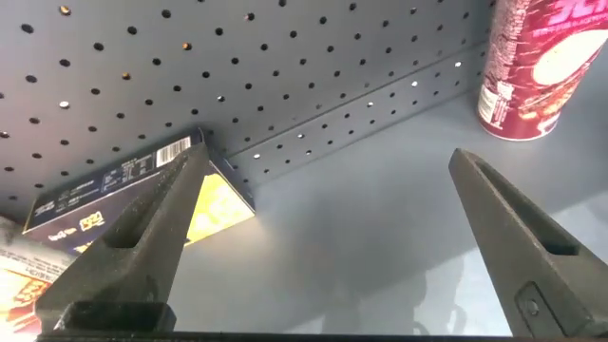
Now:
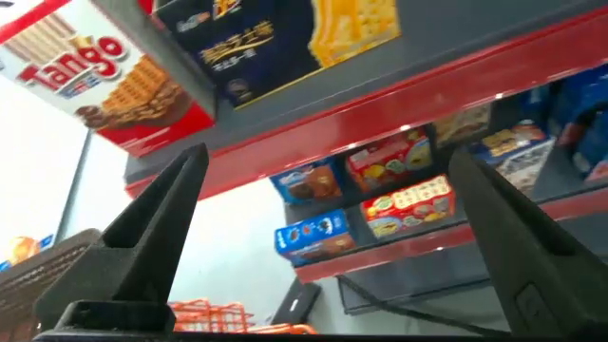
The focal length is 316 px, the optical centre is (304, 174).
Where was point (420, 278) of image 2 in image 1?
out of view
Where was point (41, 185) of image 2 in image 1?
out of view
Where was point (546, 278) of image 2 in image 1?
on the gripper
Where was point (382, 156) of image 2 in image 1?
out of view
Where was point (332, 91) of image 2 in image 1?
out of view
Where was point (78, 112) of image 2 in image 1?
out of view
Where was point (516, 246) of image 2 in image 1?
on the gripper
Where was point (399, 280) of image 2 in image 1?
out of view
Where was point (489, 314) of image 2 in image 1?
out of view
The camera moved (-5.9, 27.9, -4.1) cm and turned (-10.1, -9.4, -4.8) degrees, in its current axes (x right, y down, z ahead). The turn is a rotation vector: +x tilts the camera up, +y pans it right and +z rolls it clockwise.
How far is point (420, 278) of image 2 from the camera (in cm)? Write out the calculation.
Match in image 1: out of view, so can't triangulate
Depth by eye ≈ 91.2 cm
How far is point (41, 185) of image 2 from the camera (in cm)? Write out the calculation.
Match in image 1: out of view, so can't triangulate
Depth by eye ≈ 140.8 cm
